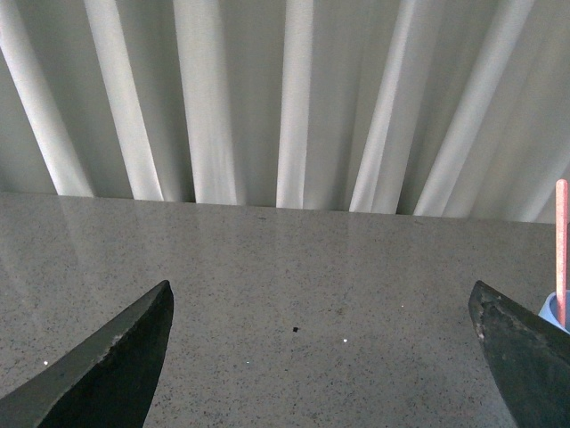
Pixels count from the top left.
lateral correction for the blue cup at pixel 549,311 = Right 0.24 meters.
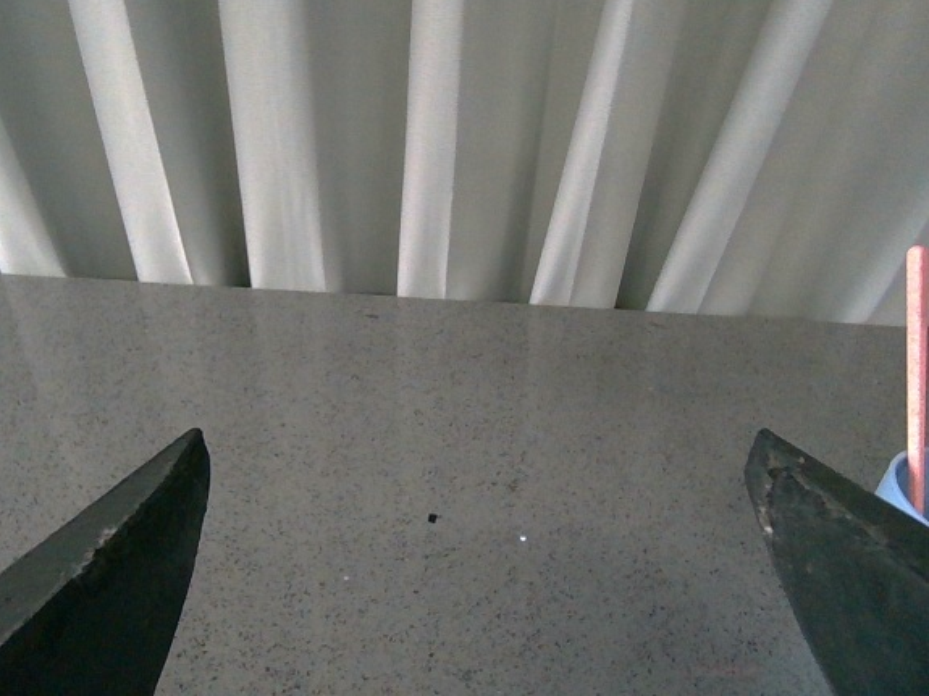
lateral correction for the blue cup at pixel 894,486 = Right 0.24 meters.
